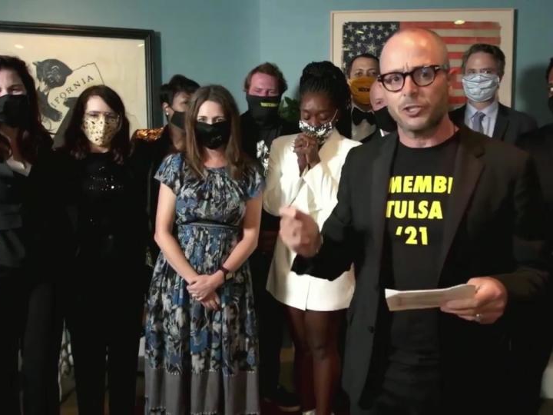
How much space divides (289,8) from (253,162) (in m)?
1.52

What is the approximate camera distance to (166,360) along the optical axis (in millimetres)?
2401

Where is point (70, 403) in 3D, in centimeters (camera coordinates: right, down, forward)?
(-118, 113, 318)

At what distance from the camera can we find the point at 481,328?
4.92 ft

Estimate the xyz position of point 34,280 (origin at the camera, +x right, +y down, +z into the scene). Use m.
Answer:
(-0.95, 0.29, 2.19)

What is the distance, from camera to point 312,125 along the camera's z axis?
2531 mm

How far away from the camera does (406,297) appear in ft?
4.08

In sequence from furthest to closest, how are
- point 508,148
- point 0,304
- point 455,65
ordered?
1. point 455,65
2. point 0,304
3. point 508,148

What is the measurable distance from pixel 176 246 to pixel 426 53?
1.39m

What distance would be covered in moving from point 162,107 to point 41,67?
0.79 meters

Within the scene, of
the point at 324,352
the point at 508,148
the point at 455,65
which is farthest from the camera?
the point at 455,65

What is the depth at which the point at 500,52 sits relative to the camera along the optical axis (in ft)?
9.28

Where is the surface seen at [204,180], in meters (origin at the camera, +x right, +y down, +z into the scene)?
(-0.31, -0.12, 2.38)

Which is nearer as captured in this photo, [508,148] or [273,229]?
[508,148]

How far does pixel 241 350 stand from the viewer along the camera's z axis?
8.02 feet

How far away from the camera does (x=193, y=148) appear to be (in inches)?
93.8

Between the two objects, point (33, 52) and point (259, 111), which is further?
point (33, 52)

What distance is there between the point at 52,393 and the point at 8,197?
2.70 ft

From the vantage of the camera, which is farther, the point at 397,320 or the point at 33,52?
the point at 33,52

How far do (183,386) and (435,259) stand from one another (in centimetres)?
142

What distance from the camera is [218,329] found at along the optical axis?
239cm

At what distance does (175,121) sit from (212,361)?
1200 millimetres

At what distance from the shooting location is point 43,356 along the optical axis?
2.21m
